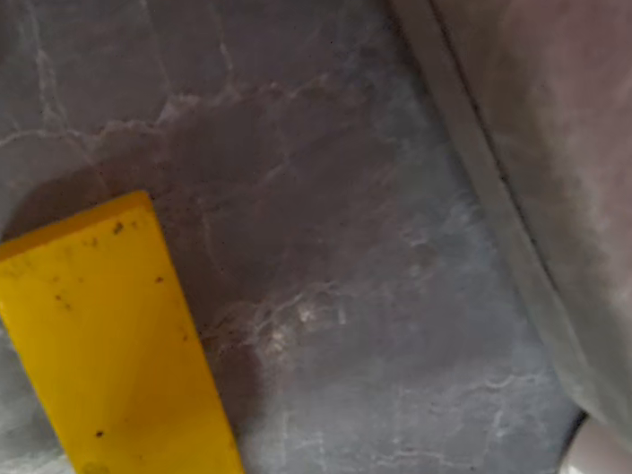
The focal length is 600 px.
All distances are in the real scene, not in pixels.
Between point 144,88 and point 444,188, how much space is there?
0.206ft

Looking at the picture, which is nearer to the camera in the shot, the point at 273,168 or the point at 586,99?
the point at 586,99

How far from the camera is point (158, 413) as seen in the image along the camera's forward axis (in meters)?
0.105

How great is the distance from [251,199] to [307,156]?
0.043ft

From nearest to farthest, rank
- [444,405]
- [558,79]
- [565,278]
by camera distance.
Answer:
[558,79], [565,278], [444,405]

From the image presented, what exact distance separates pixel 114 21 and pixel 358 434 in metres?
0.094

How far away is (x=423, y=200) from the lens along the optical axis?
5.17 inches

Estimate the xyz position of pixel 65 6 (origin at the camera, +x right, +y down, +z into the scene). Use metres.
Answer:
(-0.043, -0.036, 0.102)

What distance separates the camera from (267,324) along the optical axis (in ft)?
0.411

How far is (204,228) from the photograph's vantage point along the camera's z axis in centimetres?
11.7

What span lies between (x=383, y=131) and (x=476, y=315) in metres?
0.045

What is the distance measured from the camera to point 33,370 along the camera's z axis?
3.79 inches

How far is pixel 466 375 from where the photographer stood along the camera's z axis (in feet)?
0.473

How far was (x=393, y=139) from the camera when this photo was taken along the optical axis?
126mm

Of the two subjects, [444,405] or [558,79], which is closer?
[558,79]

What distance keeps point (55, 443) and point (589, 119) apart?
10.7cm

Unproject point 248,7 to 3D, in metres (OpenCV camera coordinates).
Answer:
(-0.013, -0.037, 0.112)

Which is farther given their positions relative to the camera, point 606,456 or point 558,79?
point 606,456

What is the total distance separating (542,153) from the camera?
0.098 metres

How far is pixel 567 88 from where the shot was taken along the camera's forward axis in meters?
0.094

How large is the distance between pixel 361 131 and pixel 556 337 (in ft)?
0.189

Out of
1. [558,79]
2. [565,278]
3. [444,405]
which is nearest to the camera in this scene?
[558,79]

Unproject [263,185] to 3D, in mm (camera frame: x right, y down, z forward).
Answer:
(-11, -9, 120)
